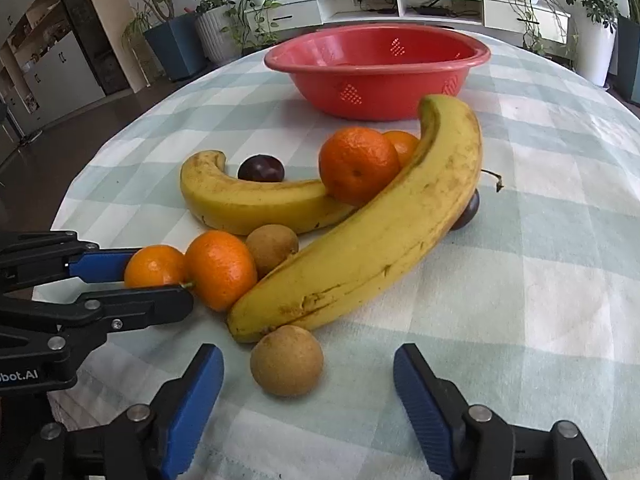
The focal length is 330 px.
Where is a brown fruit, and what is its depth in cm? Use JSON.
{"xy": [285, 363], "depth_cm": 11.2}
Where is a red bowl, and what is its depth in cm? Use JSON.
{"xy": [373, 71], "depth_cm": 17.1}
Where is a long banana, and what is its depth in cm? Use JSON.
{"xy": [364, 253], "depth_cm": 12.0}
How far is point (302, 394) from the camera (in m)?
0.12
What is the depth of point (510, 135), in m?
0.20
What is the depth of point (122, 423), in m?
0.07
